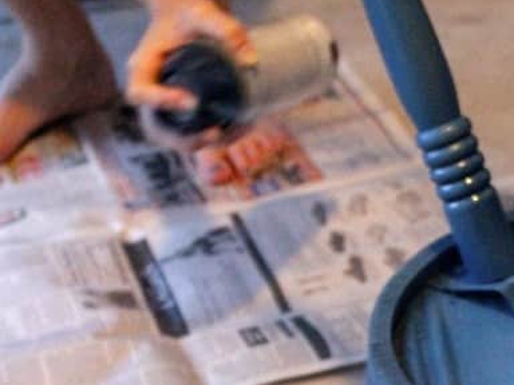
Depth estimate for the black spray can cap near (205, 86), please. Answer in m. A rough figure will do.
1.49 meters

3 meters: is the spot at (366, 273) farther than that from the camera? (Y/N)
N

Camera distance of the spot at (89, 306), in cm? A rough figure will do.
185 centimeters

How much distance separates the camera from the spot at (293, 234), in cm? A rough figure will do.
195 centimeters

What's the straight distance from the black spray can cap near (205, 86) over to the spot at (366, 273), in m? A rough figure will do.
0.42 meters

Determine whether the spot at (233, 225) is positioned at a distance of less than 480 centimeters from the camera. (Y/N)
Y

